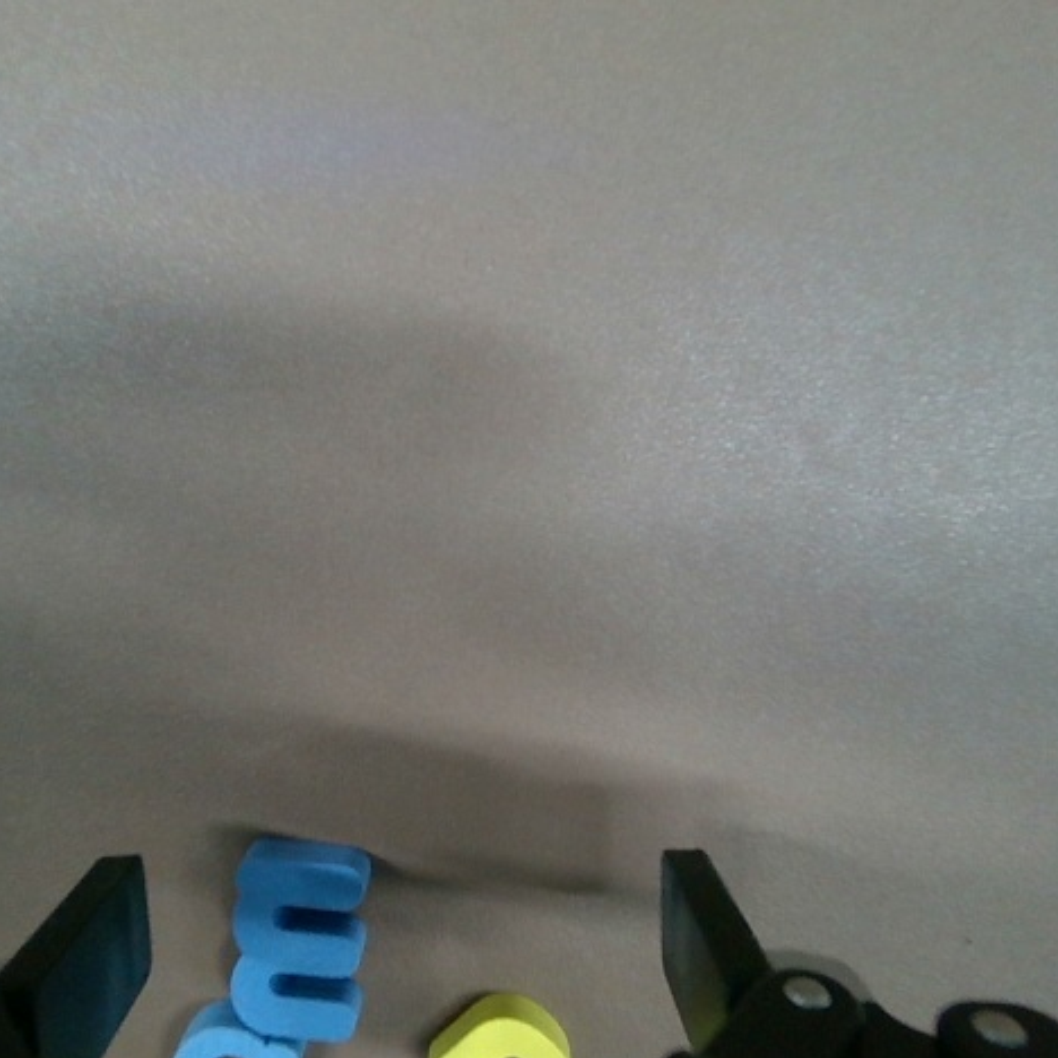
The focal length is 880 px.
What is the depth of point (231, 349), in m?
0.151
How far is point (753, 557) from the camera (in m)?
0.153
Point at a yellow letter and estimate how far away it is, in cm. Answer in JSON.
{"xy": [503, 1047], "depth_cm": 16.2}
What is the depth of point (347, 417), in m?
0.152
